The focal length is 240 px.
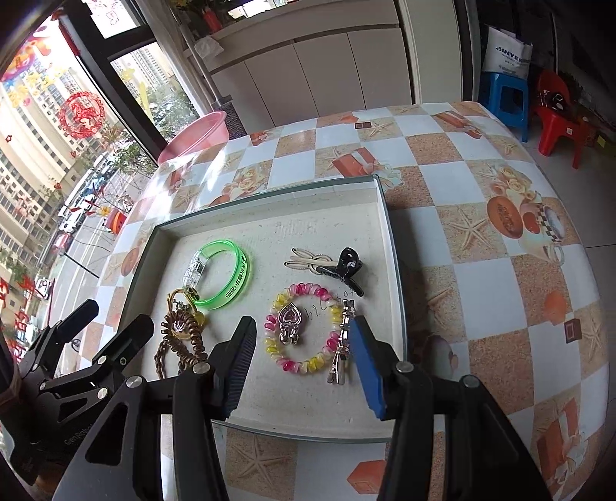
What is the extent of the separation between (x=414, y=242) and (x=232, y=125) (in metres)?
1.30

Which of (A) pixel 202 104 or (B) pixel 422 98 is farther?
(A) pixel 202 104

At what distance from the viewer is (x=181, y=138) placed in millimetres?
1004

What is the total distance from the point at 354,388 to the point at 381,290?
0.257 feet

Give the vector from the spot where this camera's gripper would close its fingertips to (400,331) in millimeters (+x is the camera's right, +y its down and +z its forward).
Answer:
(62, 7, 8)

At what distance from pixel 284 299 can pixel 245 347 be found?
0.325 ft

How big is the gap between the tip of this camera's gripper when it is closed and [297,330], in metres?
0.06

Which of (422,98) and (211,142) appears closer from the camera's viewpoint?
(211,142)

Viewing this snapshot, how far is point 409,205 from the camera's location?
0.21 meters

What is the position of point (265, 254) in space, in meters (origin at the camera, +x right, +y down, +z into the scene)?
(-0.037, -0.008, 0.235)

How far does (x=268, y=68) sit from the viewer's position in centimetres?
97.0

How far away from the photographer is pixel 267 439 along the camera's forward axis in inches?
5.81

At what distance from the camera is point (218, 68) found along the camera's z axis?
939 millimetres

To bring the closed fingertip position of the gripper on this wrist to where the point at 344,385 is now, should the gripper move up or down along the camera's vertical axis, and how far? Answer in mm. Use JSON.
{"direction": "down", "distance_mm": 52}

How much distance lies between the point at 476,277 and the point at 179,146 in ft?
4.32

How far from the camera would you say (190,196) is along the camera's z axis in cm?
35.6

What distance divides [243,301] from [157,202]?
1.024 ft

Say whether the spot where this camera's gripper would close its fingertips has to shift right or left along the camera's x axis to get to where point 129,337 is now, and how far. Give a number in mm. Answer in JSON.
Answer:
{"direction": "left", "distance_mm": 107}

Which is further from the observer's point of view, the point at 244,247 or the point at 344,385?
the point at 244,247

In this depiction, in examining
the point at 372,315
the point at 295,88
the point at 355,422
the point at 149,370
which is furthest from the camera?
the point at 295,88

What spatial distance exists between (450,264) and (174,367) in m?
0.28

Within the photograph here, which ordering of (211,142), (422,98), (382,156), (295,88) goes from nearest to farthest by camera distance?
(382,156)
(211,142)
(422,98)
(295,88)

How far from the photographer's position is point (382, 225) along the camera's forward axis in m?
0.21

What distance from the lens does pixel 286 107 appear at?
1217mm

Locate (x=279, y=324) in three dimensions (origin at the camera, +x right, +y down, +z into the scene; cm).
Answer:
(-1.8, 4.9, 18.6)

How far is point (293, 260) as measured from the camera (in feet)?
0.72

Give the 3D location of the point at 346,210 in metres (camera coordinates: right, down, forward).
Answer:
(0.046, -0.053, 0.234)
